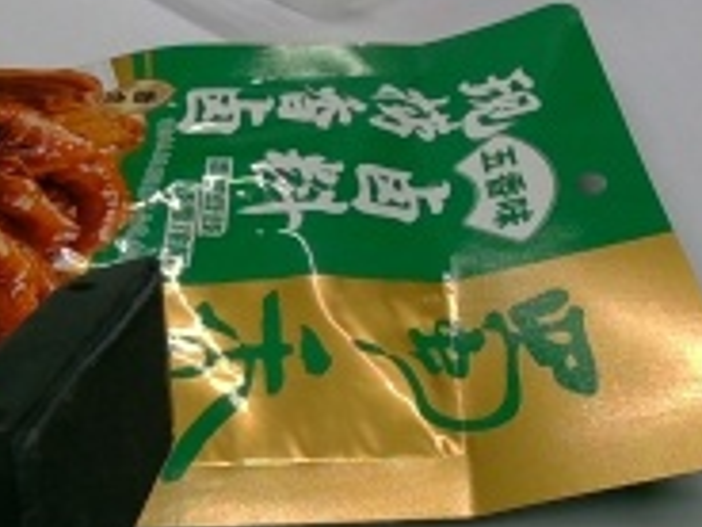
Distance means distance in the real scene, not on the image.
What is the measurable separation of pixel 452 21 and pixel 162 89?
11.2 centimetres

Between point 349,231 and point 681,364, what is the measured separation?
0.263 feet

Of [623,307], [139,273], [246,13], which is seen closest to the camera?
[139,273]

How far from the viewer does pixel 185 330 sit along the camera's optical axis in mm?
182

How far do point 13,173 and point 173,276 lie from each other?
60 millimetres

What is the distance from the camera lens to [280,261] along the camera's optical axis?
191 mm

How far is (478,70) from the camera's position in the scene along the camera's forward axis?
0.243 meters

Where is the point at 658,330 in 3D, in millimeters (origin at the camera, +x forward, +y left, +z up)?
(163, -61, -13)

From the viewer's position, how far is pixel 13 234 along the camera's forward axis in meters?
0.199

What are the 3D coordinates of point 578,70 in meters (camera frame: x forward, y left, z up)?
(0.227, -0.064, 0.054)

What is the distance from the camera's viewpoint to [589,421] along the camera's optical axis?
15.4 cm

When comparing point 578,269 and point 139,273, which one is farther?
point 578,269

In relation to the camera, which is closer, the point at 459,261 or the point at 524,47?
the point at 459,261

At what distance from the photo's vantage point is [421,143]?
0.226m

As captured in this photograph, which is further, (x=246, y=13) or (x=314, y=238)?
(x=246, y=13)

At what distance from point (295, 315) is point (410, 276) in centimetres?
2.8

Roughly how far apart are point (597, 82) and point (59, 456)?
0.620 ft

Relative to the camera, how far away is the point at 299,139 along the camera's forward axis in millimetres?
222

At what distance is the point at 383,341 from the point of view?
0.577 ft

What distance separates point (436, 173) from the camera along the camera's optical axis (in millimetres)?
216

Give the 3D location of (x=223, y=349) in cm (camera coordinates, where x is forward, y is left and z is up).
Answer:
(17.7, 2.7, -1.8)

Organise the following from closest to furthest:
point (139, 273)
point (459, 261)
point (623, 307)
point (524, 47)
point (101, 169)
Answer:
1. point (139, 273)
2. point (623, 307)
3. point (459, 261)
4. point (101, 169)
5. point (524, 47)
